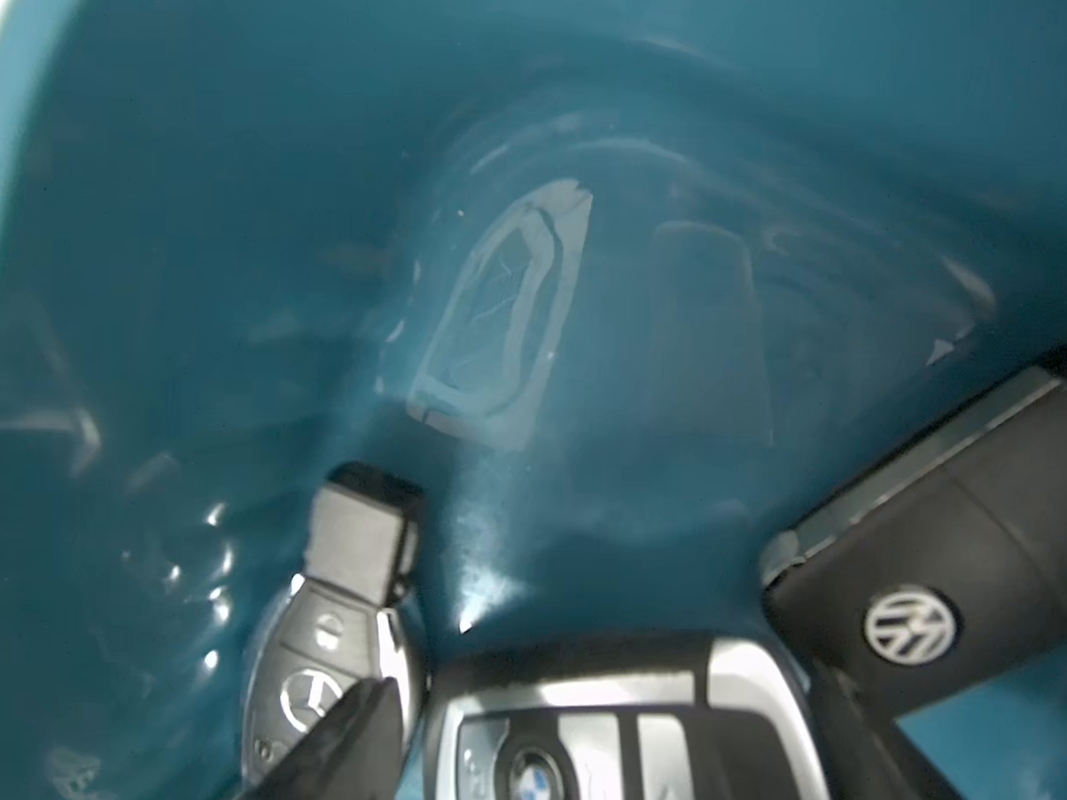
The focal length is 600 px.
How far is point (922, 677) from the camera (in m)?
0.090
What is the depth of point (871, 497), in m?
0.090
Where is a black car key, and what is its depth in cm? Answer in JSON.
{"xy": [1037, 514], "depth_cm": 8.5}
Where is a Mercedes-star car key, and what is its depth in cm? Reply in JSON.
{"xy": [333, 632], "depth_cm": 11.0}
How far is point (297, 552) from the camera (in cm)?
12.3
